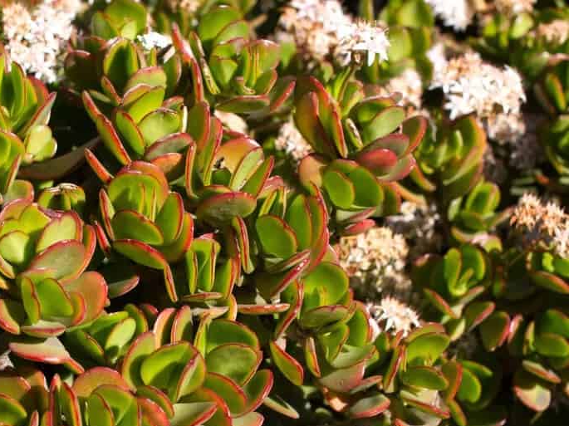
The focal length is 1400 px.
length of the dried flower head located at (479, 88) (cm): 5.6
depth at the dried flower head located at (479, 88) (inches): 32.8
